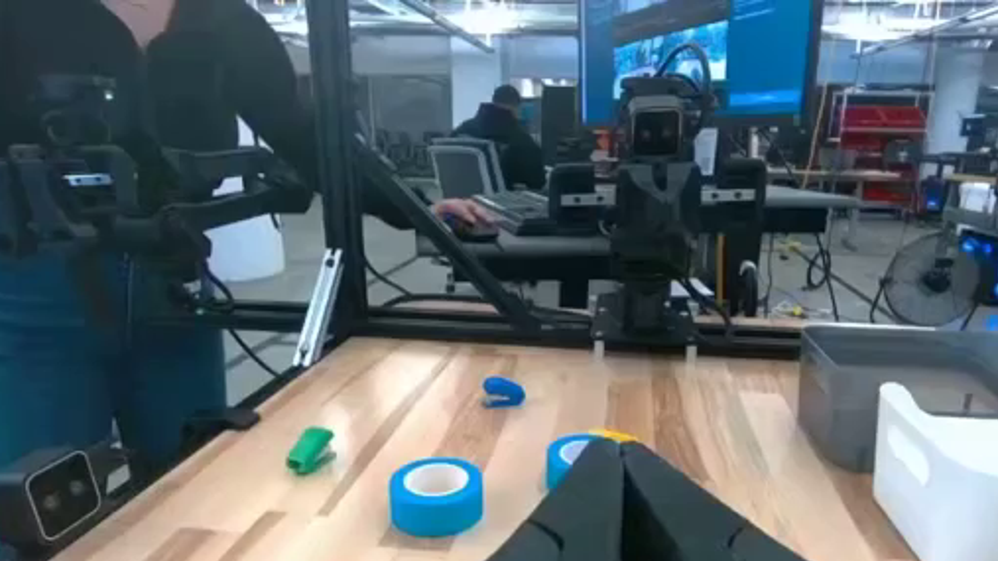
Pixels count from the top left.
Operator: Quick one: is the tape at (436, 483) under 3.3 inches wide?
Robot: yes
